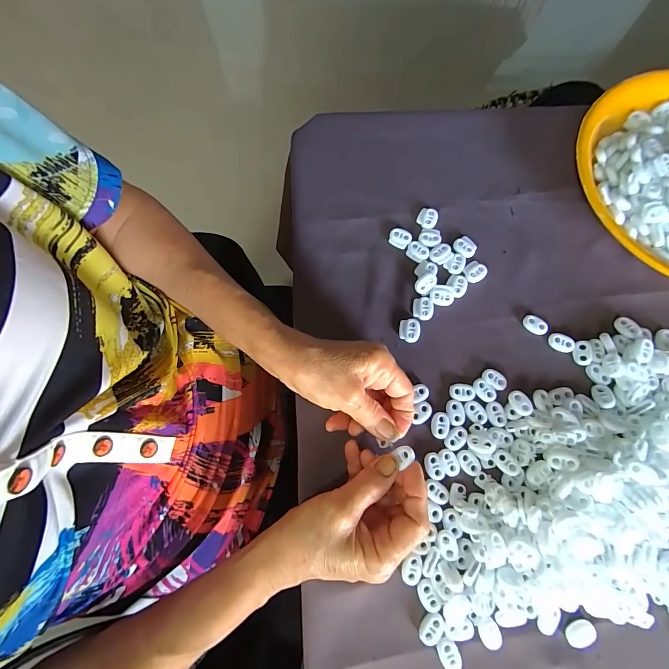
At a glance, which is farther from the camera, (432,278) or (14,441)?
(432,278)

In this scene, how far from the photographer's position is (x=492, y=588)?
0.865 feet

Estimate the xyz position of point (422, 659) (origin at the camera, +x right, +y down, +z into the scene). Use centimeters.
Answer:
(6.7, 24.7, 26.3)

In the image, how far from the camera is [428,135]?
1.241 ft

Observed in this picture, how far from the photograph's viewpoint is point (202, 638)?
0.225m

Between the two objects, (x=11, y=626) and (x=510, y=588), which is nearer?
(x=11, y=626)

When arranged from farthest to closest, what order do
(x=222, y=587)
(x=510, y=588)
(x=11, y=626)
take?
(x=510, y=588), (x=222, y=587), (x=11, y=626)

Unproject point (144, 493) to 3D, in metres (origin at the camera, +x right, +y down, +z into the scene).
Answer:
(-0.125, 0.105, 0.228)

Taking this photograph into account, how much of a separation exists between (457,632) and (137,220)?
0.406 metres

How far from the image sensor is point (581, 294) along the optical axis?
0.338m

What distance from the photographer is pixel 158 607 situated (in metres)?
0.251

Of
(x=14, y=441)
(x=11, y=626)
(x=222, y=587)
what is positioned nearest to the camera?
(x=14, y=441)

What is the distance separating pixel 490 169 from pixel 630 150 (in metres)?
0.127

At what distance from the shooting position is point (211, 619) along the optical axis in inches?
8.90

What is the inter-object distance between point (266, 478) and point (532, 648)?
0.259 m

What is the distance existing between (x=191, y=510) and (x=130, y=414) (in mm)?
90

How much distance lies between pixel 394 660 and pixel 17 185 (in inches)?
15.75

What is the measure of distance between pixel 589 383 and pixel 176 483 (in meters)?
0.358

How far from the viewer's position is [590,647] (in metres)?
0.262

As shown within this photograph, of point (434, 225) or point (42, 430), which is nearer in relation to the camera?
point (42, 430)

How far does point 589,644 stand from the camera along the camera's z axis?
0.261 meters

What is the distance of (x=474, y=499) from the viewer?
0.942ft

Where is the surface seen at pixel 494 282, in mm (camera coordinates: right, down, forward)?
(157, -52, 340)
